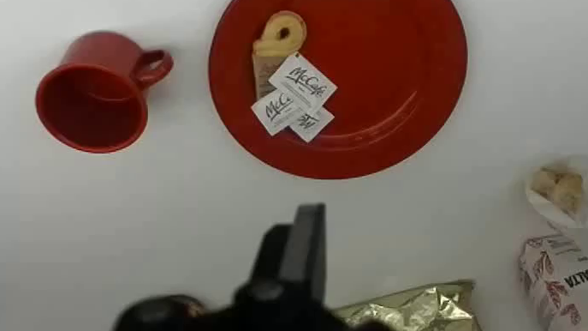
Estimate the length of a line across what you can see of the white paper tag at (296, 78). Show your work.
True size ≈ 5.5 cm
Edges: (281, 65), (323, 102)
Apparent size = √((323 − 281)² + (102 − 65)²) = 56 px
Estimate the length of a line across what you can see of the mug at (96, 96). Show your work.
True size ≈ 11.0 cm
Edges: (73, 147), (124, 36)
Apparent size = √((124 − 73)² + (147 − 36)²) = 122 px
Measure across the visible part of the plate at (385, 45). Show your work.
True size ≈ 25.0 cm
Edges: (209, 63), (466, 63)
Apparent size = 466 − 209 = 257 px
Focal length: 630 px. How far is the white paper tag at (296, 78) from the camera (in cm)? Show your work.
Distance from the camera = focal length × true size ÷ apparent size = 630 × 5.5 ÷ 56 = 61.9 cm
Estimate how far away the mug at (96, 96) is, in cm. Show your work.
Distance from the camera = focal length × true size ÷ apparent size = 630 × 11.0 ÷ 122 = 56.8 cm
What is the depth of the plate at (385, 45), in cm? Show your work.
Distance from the camera = focal length × true size ÷ apparent size = 630 × 25.0 ÷ 257 = 61.3 cm
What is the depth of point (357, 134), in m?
0.667
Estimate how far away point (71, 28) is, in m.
0.578
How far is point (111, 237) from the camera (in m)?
0.722
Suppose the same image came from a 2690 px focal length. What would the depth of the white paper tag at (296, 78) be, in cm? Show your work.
Distance from the camera = focal length × true size ÷ apparent size = 2690 × 5.5 ÷ 56 = 264.2 cm
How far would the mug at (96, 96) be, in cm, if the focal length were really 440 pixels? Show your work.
Distance from the camera = focal length × true size ÷ apparent size = 440 × 11.0 ÷ 122 = 39.7 cm
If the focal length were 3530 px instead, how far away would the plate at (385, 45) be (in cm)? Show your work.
Distance from the camera = focal length × true size ÷ apparent size = 3530 × 25.0 ÷ 257 = 343.4 cm
